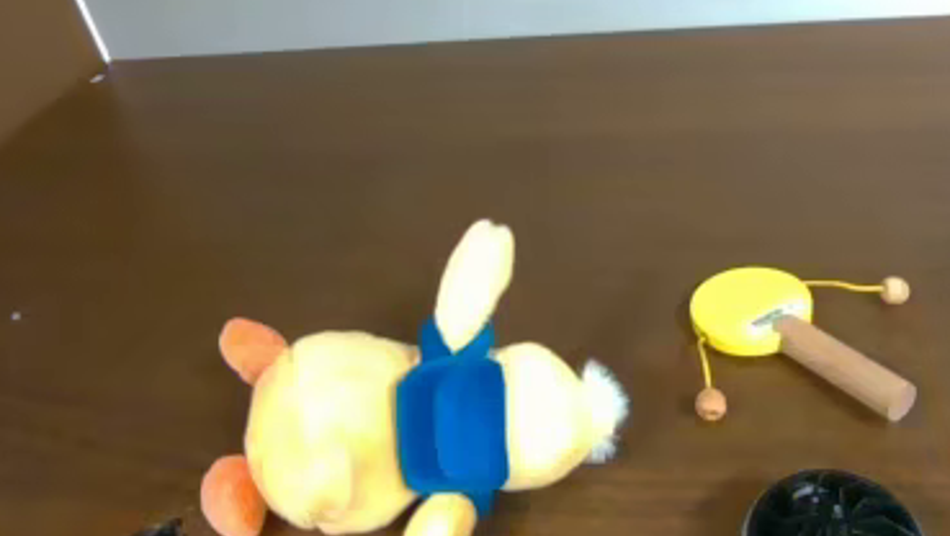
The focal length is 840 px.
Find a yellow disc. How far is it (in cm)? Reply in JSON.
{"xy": [742, 295], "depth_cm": 34.7}
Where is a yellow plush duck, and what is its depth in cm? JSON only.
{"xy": [456, 418], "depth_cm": 26.2}
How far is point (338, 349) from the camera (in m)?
0.270
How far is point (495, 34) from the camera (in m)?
0.642
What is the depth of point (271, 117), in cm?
58.0
